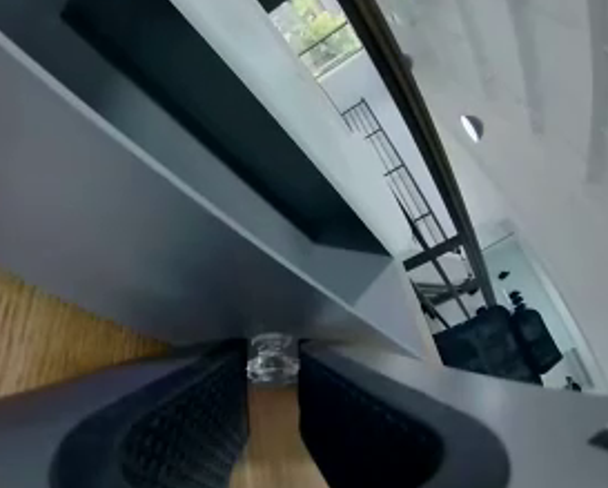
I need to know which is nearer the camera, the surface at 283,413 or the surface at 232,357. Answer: The surface at 232,357.
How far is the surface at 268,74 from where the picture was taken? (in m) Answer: 0.140 m.
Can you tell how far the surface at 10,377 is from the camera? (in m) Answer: 0.070 m.
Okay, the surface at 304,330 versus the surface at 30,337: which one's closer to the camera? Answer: The surface at 30,337.
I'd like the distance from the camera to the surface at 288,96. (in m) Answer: 0.155 m.
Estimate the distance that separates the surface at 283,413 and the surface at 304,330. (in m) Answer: 0.073 m.
